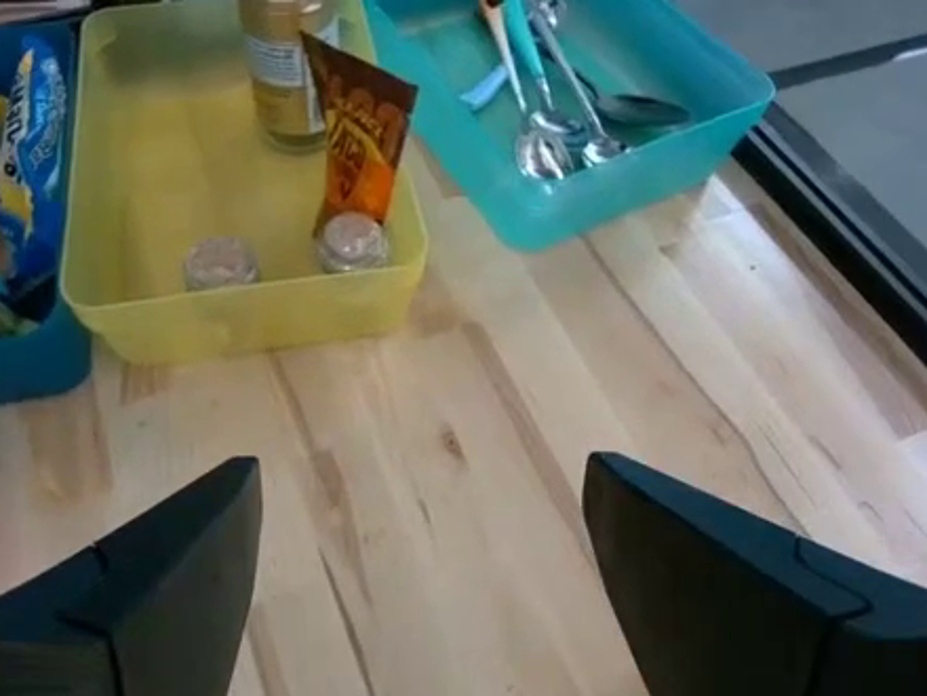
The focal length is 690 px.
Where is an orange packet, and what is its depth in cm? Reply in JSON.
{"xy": [365, 95], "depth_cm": 34.7}
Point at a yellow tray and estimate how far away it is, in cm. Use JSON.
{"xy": [182, 180], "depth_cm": 46.6}
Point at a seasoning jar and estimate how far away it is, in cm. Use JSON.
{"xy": [285, 60], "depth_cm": 41.3}
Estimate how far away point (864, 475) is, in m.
0.356
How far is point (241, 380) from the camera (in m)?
0.385
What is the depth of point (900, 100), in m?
1.827
